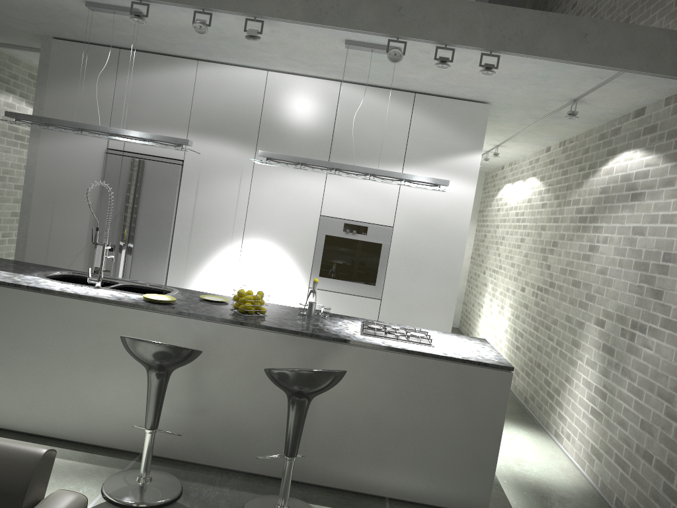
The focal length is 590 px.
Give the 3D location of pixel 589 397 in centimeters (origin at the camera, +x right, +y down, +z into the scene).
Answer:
(208, 119, 486)

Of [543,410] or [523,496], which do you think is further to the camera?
[543,410]

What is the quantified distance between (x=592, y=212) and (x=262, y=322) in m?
3.40

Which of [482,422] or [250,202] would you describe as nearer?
[482,422]

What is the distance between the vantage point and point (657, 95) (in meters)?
4.38

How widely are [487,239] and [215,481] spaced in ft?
23.9

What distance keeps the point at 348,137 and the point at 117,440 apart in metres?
3.25

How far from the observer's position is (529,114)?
18.6 feet

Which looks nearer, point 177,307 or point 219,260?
point 177,307

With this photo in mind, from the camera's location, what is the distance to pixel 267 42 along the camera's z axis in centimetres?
463

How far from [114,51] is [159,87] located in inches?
21.6

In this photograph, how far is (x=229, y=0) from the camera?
4.01 m

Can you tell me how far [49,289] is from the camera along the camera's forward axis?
3773 millimetres

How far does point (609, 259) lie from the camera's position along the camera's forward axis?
4915mm

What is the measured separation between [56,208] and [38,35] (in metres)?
1.67

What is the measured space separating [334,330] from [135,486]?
150 cm

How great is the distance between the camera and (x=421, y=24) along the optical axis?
13.0 ft

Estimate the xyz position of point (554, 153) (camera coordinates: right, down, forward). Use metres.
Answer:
(2.55, -1.18, 6.93)

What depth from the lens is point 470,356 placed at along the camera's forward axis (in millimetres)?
3782

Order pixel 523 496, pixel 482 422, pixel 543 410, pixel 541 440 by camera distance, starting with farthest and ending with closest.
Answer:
pixel 543 410
pixel 541 440
pixel 523 496
pixel 482 422

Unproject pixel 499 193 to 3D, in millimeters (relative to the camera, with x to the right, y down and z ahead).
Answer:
(2631, -988, 9580)

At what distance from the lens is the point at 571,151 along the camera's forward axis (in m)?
6.33

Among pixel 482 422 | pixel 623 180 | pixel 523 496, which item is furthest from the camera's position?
pixel 623 180
